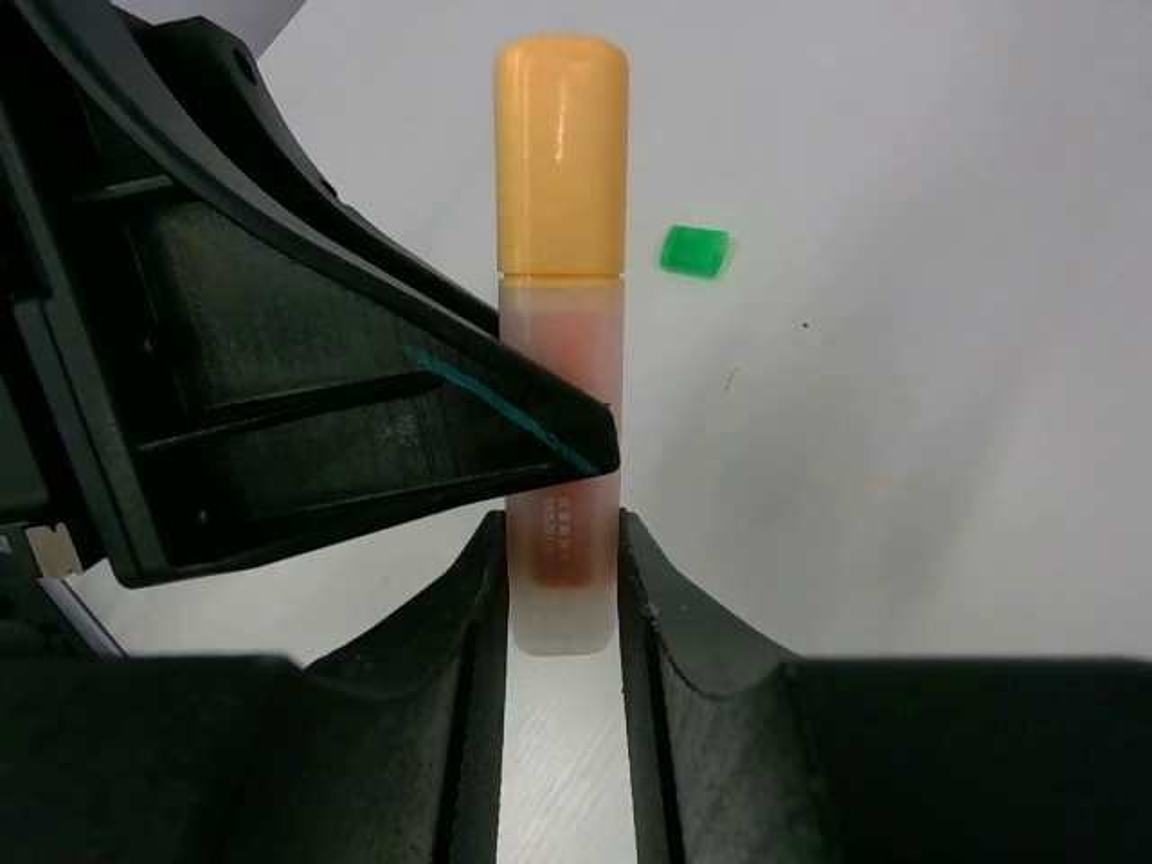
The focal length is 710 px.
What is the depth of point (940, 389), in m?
0.32
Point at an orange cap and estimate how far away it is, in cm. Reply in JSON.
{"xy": [562, 85], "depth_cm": 11.7}
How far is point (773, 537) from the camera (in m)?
0.31
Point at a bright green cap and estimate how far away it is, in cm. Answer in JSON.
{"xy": [693, 251], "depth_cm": 37.2}
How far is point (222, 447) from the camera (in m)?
0.12
